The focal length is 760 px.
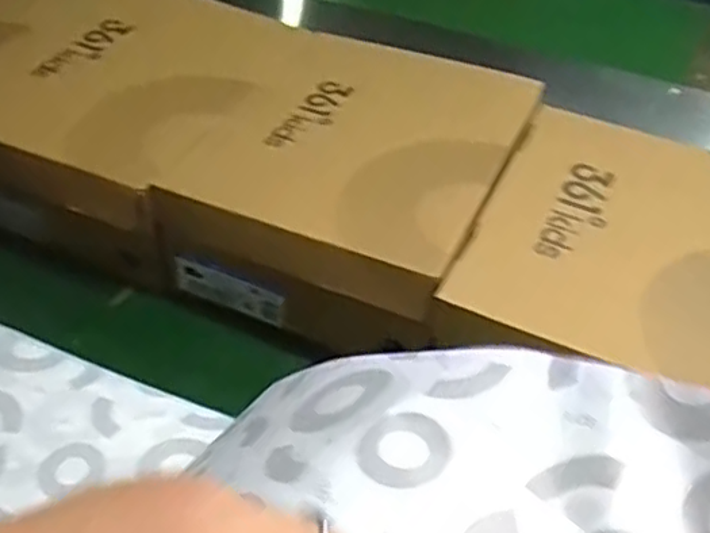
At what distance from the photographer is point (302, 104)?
0.672 meters

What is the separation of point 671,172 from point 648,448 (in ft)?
1.389

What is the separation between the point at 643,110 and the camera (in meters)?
0.884

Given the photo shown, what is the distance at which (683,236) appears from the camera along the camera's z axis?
582 mm

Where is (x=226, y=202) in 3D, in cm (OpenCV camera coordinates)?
(-9.8, -4.9, 57.8)

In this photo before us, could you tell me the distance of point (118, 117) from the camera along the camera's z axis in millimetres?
660

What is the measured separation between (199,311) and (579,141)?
0.363 meters

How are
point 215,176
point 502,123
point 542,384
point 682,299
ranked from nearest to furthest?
point 542,384
point 682,299
point 215,176
point 502,123

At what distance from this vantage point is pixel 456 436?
11.34 inches

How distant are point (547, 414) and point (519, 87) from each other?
1.587ft

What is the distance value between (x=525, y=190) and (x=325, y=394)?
0.322 m

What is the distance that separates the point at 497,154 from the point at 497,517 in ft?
1.382

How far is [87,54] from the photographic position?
69.3 centimetres

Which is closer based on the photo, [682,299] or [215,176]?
[682,299]

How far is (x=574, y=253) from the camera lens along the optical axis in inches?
22.32

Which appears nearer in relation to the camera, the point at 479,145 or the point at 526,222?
the point at 526,222

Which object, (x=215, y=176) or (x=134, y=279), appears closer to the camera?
(x=215, y=176)

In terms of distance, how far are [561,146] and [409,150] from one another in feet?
0.438

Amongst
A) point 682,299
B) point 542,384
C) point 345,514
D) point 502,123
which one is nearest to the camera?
point 345,514

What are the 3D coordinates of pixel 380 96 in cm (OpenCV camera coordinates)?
(2.3, -15.2, 67.5)

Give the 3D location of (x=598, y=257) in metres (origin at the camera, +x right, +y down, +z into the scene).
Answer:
(0.182, -0.007, 0.566)

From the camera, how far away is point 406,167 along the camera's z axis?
61.1 cm

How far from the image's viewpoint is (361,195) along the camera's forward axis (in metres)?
0.579
